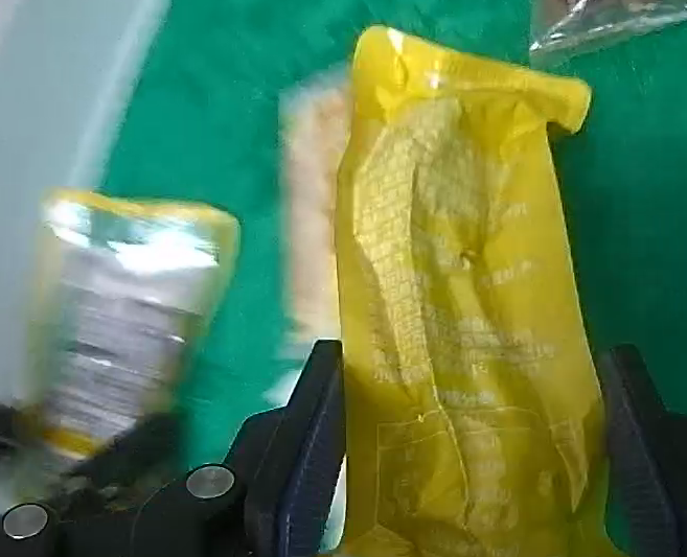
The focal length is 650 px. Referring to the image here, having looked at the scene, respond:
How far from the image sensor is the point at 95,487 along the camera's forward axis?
7.91 inches

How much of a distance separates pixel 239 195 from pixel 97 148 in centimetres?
14.3

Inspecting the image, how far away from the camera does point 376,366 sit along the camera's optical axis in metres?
0.112

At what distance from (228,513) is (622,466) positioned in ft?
0.182

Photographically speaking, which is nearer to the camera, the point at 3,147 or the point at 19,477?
the point at 19,477

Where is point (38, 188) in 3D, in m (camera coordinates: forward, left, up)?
(0.318, 0.166, 0.042)

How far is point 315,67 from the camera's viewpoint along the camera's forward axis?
0.776 feet

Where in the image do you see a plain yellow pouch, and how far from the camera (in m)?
[458, 338], 0.110 m

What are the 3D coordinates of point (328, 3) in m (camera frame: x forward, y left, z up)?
(0.244, 0.009, 0.109)

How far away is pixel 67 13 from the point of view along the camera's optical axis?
309 millimetres

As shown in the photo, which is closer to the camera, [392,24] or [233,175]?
[392,24]

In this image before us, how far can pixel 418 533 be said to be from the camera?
0.324 ft

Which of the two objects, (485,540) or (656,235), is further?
(656,235)

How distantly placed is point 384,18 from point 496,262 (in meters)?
0.138

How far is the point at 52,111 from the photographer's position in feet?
1.038

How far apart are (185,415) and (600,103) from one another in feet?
0.588

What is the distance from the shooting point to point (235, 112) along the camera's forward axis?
0.864ft

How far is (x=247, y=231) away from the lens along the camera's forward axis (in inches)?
9.29

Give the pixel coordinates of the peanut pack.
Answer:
[124,317]
